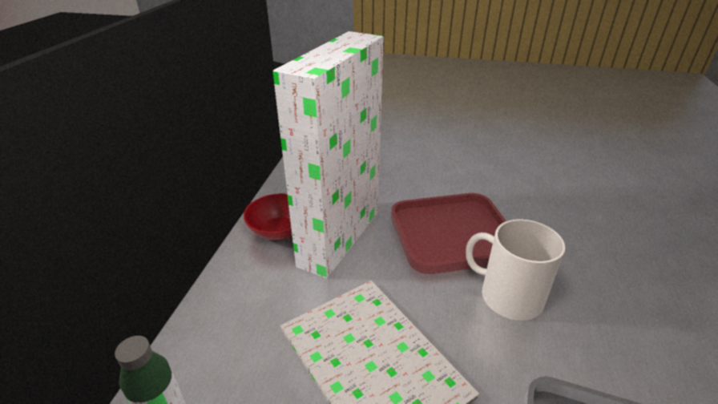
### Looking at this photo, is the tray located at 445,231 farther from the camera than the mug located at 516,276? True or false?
true

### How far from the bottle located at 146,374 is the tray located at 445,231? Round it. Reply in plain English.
Somewhere around 51 cm.

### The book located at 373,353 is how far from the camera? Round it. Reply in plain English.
About 57 cm.

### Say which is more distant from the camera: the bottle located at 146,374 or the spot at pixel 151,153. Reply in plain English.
The spot at pixel 151,153 sits farther back.

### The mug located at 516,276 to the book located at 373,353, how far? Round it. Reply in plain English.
Looks like 21 cm.

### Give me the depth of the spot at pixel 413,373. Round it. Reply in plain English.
Estimated at 54 cm.

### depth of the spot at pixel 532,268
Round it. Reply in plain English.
56 cm or so.

